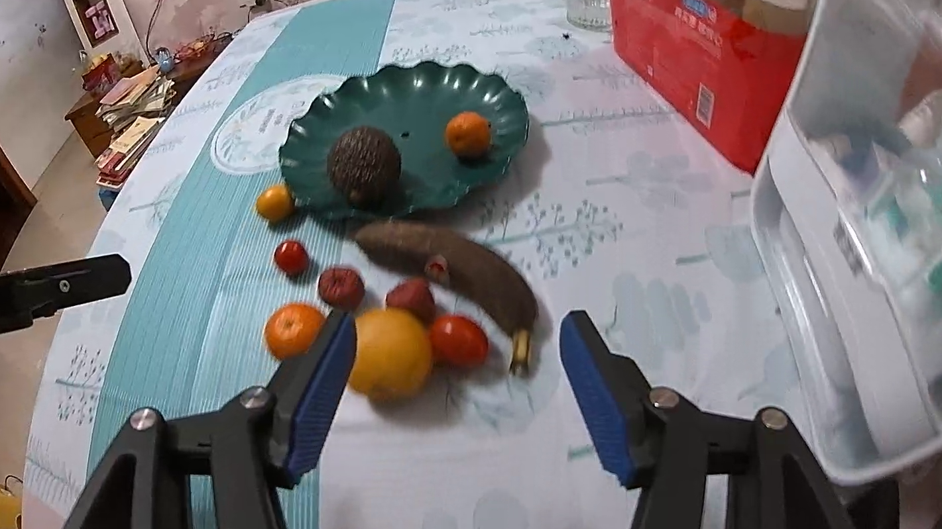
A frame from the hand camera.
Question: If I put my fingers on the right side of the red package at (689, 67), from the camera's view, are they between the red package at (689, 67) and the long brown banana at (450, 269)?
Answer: no

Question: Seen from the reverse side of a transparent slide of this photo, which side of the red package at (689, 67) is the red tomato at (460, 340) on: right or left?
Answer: right

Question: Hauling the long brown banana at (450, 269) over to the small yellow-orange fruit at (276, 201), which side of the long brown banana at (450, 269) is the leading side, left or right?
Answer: left

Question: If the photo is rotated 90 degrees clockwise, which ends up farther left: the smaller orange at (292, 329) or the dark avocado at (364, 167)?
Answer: the smaller orange

